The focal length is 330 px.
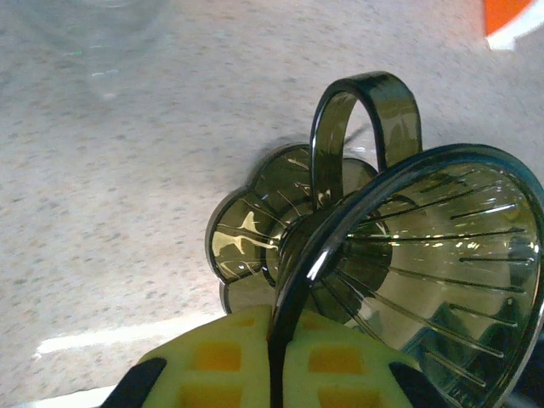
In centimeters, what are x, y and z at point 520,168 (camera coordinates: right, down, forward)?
(7.3, -1.0, 9.7)

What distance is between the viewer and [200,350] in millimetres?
67

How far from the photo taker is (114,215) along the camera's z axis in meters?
0.250

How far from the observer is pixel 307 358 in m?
0.064

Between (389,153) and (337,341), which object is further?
(389,153)

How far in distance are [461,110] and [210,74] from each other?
0.987 ft

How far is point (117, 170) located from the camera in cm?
24.9

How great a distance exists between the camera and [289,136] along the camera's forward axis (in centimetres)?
30.4

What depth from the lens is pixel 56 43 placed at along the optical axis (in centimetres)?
23.0

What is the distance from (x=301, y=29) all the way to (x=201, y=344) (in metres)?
0.306

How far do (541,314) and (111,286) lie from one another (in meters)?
0.258

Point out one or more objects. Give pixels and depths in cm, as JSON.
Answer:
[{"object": "dark dripper", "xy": [442, 256], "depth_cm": 14.1}]

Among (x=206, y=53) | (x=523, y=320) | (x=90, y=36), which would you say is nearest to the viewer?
(x=523, y=320)

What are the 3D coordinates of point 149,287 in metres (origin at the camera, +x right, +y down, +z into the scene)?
(-0.097, 0.067, 0.261)

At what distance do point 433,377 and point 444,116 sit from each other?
0.328 meters

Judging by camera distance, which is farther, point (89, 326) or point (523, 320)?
point (89, 326)

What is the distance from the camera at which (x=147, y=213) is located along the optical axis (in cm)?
25.9

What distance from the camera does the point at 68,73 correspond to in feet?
0.768
